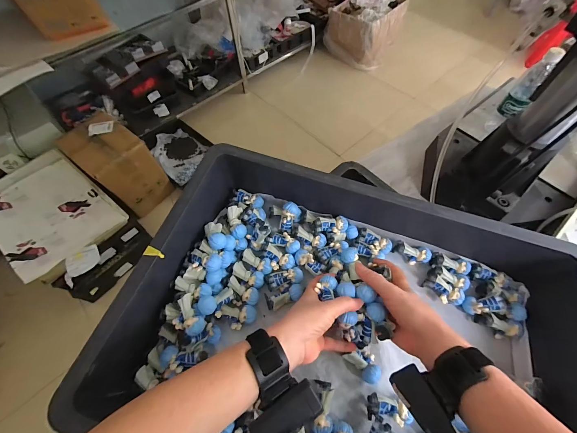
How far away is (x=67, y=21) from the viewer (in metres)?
1.14

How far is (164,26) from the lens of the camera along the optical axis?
1.65 meters

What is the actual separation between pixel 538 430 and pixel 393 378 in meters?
0.12

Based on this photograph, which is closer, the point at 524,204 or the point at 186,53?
the point at 524,204

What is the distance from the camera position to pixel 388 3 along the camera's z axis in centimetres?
199.2

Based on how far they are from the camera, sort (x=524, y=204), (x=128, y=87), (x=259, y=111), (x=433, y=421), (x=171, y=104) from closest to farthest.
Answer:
(x=433, y=421) < (x=524, y=204) < (x=128, y=87) < (x=171, y=104) < (x=259, y=111)

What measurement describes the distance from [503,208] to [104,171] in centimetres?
140.2

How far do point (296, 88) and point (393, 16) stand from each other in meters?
0.86

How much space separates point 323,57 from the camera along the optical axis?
207.4 centimetres

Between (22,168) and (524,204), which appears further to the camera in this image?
(22,168)

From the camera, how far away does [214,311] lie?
0.39m

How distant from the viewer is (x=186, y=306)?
0.37 meters

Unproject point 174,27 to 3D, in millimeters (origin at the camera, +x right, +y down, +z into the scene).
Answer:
(-718, -1189, 1676)

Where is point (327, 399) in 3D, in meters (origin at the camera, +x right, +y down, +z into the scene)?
(0.053, 0.247, 0.357)

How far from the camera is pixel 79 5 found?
1126 mm

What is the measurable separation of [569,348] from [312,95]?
2180 mm

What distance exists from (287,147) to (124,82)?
0.94 metres

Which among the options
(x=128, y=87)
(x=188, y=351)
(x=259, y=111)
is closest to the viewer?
(x=188, y=351)

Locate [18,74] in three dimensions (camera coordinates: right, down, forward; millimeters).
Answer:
(-1067, -559, 1055)

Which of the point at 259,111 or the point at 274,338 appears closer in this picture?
the point at 274,338

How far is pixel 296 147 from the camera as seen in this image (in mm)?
1654

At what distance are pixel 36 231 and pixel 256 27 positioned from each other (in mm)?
1672

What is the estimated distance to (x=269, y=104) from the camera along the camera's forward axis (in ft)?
6.86
